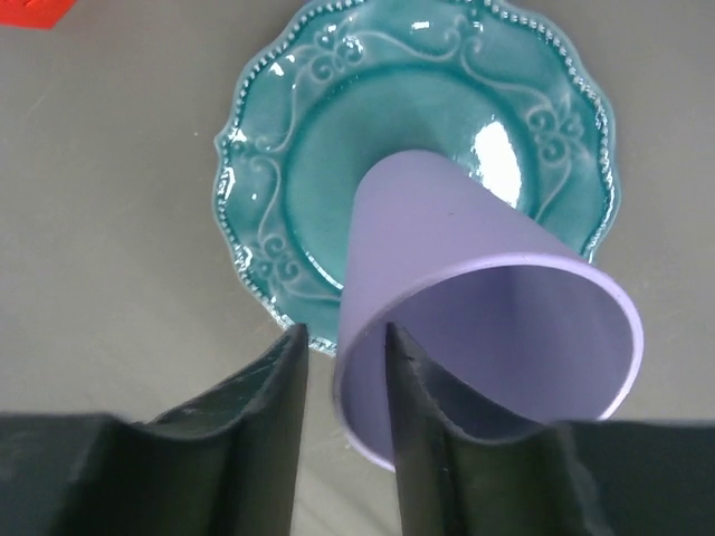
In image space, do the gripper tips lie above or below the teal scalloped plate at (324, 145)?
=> below
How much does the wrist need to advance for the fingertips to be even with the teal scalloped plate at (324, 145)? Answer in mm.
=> 122 mm
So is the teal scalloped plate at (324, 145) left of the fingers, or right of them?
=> left
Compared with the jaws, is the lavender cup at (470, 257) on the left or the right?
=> right
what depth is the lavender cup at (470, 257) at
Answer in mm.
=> 107 mm
